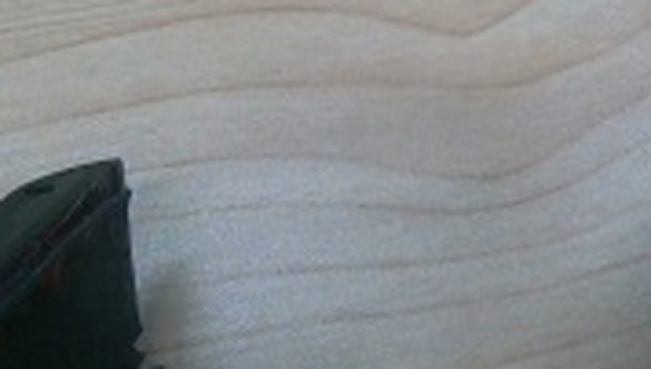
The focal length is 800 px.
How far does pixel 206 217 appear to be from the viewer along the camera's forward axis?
0.11 meters

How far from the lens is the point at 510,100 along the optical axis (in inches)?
4.51

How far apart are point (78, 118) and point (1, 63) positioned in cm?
1.6

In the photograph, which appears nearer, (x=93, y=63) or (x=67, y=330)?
(x=67, y=330)

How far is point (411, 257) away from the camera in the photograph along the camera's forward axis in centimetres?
10.4

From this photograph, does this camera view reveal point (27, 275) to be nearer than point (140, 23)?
Yes

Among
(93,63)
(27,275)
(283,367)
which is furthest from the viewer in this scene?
(93,63)

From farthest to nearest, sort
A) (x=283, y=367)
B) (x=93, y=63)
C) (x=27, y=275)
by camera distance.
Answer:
1. (x=93, y=63)
2. (x=283, y=367)
3. (x=27, y=275)

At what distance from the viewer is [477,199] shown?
0.11 metres

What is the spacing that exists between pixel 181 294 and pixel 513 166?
4.8cm

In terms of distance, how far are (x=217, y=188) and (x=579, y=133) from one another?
52 mm

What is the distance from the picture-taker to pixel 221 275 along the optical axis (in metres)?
0.10

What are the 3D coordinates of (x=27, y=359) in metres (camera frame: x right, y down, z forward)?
(-0.025, 0.015, 0.069)

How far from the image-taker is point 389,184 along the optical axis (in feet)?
0.36

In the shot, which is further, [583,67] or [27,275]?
[583,67]

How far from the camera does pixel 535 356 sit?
97 mm

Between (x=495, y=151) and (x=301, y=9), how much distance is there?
38mm

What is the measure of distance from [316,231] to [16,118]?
4.7 centimetres

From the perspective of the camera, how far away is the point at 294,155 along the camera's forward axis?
11.2 cm

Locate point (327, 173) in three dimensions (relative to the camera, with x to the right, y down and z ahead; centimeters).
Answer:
(0.0, -0.2, 11.0)

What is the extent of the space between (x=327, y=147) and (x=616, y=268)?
0.04 metres

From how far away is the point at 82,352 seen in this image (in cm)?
7.8

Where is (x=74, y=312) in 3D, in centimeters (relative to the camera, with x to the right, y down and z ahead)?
(-2.4, 1.2, 7.7)
